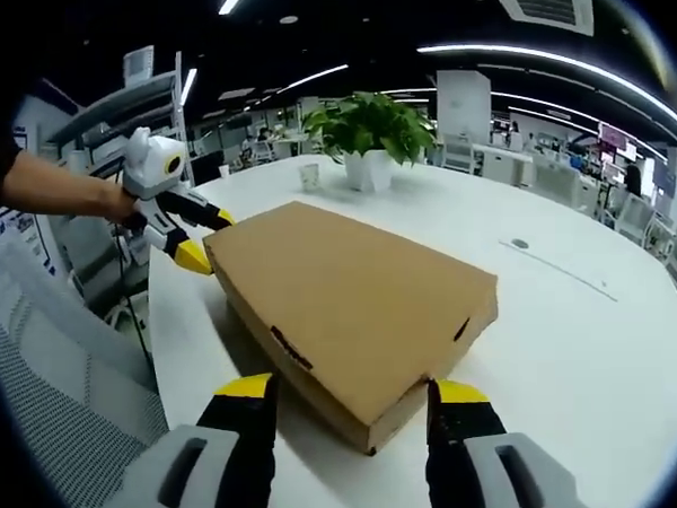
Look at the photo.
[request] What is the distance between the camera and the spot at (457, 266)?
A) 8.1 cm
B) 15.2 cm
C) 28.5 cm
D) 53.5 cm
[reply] B
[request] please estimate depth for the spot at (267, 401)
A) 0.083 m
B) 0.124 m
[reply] A
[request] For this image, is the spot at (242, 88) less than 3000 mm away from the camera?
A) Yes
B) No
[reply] B
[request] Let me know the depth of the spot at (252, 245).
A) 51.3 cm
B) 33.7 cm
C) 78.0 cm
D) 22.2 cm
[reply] D
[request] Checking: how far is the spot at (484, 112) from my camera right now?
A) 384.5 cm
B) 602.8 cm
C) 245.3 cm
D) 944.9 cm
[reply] A
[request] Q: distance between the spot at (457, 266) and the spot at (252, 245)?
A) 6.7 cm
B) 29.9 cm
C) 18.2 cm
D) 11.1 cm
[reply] C
